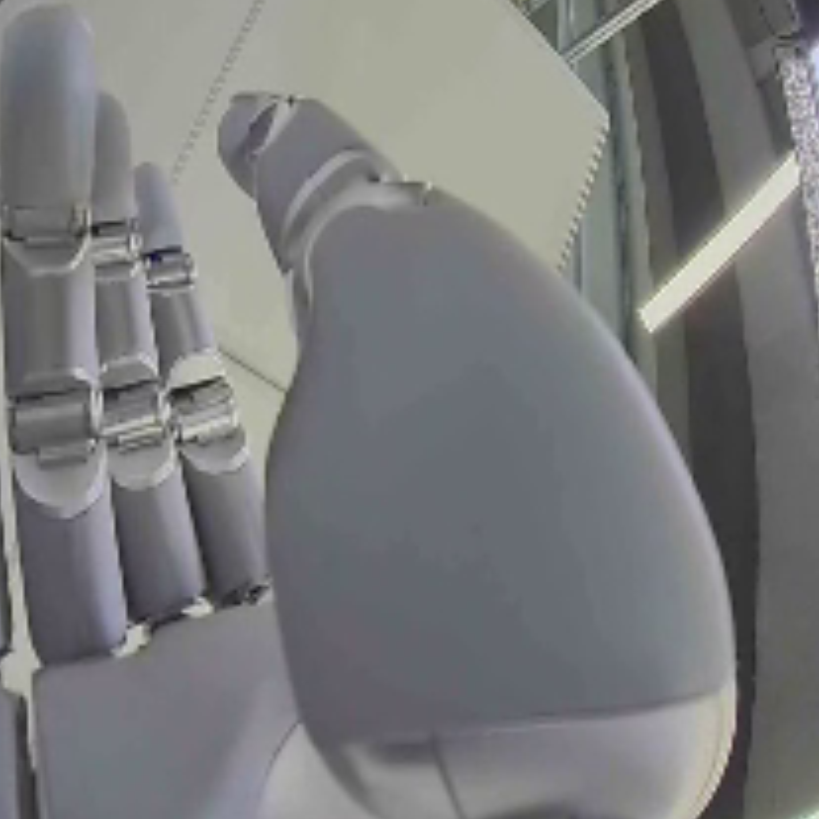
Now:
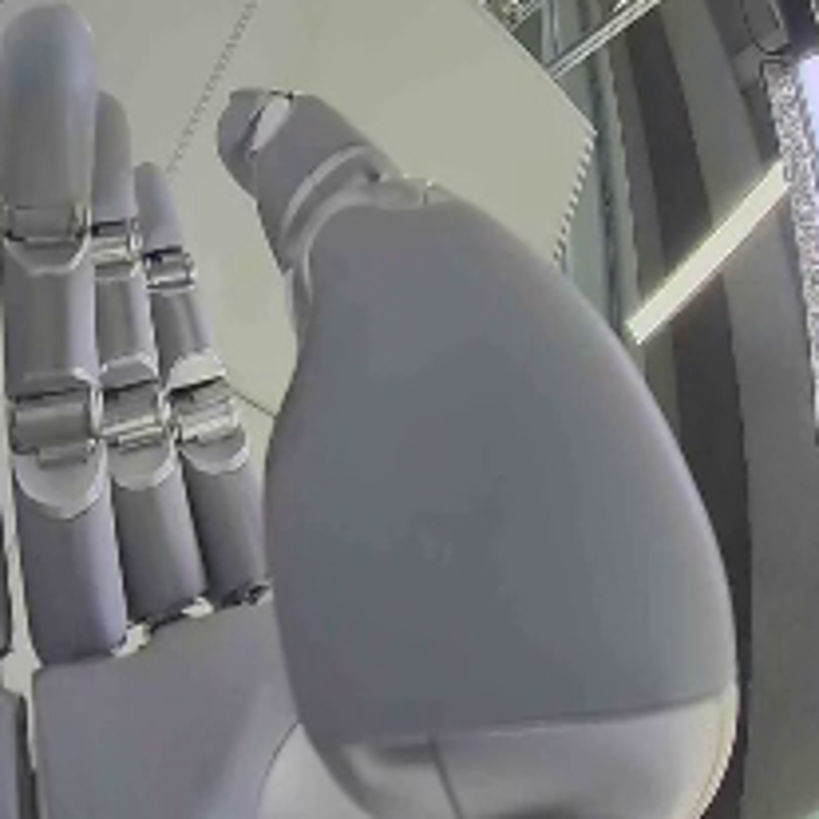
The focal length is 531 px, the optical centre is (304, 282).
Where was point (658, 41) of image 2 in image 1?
[674, 30]
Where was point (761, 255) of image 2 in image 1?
[774, 247]
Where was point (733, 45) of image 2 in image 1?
[749, 37]
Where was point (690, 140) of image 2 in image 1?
[704, 130]
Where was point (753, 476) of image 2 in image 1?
[762, 468]
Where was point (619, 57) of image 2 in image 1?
[634, 45]
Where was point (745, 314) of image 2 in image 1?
[757, 306]
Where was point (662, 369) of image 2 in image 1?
[674, 360]
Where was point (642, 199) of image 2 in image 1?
[655, 187]
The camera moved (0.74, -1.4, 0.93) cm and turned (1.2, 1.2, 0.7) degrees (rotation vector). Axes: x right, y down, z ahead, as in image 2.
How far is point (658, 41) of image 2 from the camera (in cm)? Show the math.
Same point in image 1: (674, 30)
Lens distortion: too large to triangulate
Depth ≈ 231.8 cm
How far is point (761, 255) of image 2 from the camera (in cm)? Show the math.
Same point in image 1: (774, 247)
Lens distortion: too large to triangulate
Depth ≈ 170.1 cm
